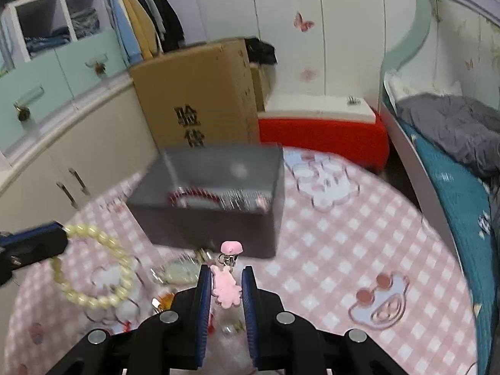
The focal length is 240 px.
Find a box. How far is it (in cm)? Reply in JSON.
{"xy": [210, 225], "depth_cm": 20.4}
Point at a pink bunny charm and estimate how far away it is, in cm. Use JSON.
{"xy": [226, 288], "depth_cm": 13.1}
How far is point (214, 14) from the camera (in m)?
1.076
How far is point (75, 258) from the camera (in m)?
0.271
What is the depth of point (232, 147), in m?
0.249
